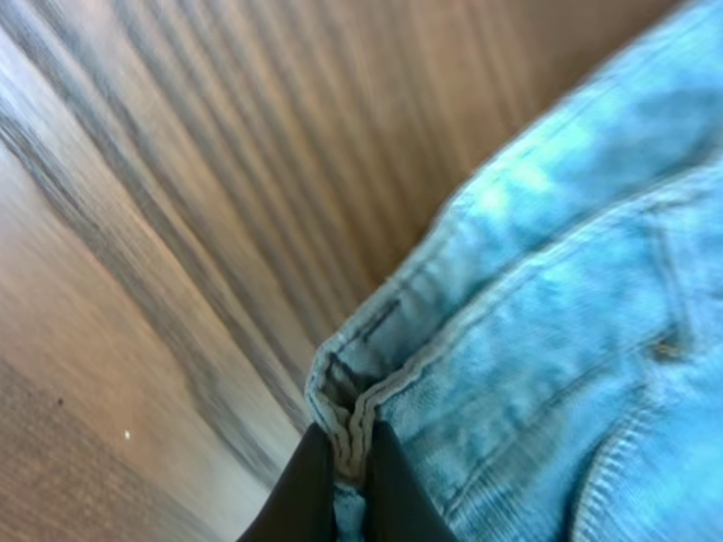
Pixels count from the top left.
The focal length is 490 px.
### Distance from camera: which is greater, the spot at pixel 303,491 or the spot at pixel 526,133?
the spot at pixel 526,133

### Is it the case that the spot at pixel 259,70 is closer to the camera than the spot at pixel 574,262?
yes

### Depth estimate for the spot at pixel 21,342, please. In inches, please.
about 4.9 inches

